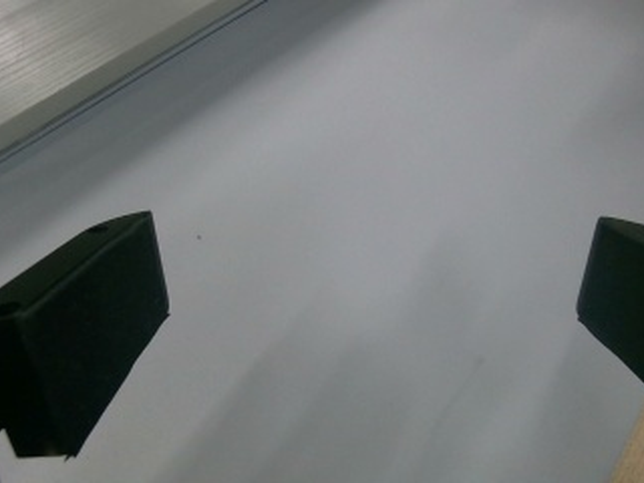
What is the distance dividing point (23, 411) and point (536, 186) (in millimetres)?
174

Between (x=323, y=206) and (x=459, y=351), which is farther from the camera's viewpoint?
(x=323, y=206)

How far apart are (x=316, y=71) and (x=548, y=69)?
0.114 metres

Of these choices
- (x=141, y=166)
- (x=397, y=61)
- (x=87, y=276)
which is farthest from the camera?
(x=397, y=61)

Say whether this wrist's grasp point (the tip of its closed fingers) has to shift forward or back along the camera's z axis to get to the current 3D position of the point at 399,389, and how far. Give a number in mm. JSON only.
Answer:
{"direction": "forward", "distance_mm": 20}

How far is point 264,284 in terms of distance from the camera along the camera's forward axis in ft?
0.499

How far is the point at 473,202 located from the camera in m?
0.168

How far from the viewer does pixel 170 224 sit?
0.167 m

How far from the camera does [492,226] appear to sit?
0.162m

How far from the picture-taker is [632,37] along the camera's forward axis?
8.69 inches

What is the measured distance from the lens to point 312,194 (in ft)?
0.566

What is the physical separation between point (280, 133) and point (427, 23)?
0.362ft

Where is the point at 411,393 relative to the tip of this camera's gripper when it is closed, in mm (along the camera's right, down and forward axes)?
(12, 44, 20)

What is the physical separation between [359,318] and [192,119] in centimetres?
11.8

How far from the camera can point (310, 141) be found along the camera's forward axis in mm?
188

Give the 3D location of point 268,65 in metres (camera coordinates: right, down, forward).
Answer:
(-0.026, -0.086, 0.215)

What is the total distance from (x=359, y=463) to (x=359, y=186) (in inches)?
3.91

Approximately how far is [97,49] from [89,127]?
37 mm

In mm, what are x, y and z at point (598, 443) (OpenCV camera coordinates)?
(80, 58, 121)

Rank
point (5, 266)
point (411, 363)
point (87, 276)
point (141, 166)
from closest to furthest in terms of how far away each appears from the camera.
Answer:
point (87, 276)
point (411, 363)
point (5, 266)
point (141, 166)

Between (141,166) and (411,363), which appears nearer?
(411,363)

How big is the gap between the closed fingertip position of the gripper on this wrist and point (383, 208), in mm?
59

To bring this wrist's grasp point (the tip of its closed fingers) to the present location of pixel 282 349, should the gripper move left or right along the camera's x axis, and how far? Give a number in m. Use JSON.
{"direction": "left", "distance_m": 0.027}

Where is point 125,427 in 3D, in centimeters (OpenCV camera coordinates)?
(-5.7, 5.4, 12.9)

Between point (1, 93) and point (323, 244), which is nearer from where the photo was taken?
point (323, 244)

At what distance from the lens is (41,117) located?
18.6 centimetres

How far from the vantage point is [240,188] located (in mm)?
175
